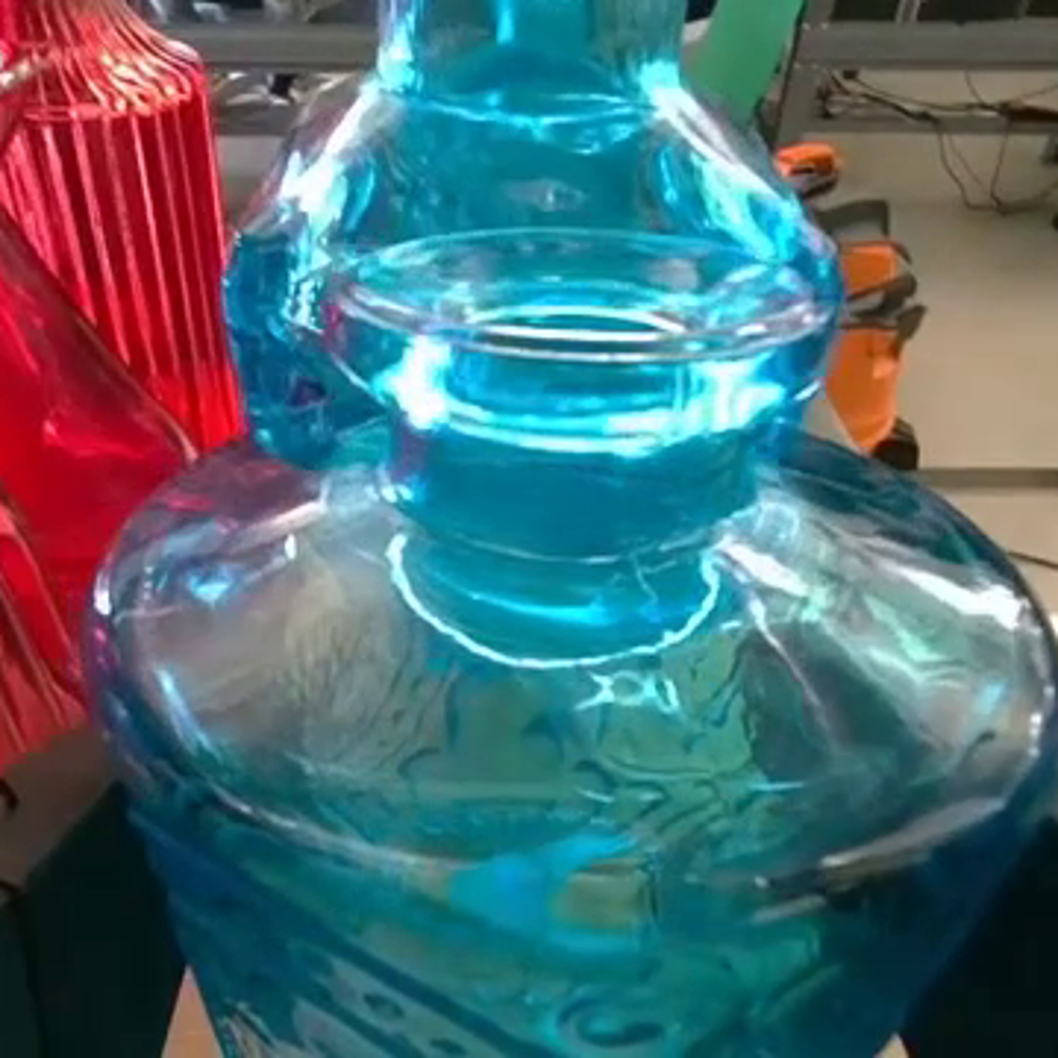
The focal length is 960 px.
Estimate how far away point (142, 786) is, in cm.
6.8
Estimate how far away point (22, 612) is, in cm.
10.7
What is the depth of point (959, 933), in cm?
6.7
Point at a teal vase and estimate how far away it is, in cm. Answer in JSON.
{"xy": [580, 733], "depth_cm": 6.4}
